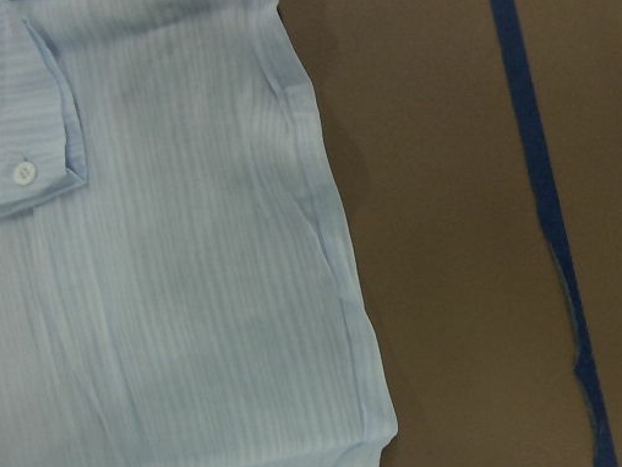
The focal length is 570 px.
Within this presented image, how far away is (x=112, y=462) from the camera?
0.284 m

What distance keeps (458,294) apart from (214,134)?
0.445 ft

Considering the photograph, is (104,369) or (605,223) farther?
(104,369)

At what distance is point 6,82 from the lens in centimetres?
29.0

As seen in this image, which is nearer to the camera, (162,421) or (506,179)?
(506,179)

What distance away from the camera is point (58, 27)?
28.3cm

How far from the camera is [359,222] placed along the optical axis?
0.261 m

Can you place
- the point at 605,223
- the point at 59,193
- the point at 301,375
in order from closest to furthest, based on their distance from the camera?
the point at 605,223
the point at 301,375
the point at 59,193

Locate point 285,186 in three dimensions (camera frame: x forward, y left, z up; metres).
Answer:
(0.265, 0.012, 0.022)

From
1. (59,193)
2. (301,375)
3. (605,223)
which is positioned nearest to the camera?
(605,223)

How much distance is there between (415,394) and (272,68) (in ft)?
0.534

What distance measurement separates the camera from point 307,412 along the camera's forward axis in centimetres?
26.5

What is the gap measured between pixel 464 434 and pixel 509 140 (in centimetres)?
13.2

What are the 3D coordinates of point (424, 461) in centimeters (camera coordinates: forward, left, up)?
(25.7, -5.2, -10.4)

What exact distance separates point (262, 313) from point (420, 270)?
0.252ft

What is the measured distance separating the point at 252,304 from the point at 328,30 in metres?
0.132

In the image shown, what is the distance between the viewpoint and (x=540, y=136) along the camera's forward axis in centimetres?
24.5

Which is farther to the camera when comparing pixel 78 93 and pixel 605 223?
pixel 78 93

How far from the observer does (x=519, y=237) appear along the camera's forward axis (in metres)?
0.248

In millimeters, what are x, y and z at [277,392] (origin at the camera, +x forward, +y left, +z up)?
(268, 16, -76)

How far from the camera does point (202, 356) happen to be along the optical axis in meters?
0.275

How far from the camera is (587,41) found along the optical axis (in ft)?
0.792

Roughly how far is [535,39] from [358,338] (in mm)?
151
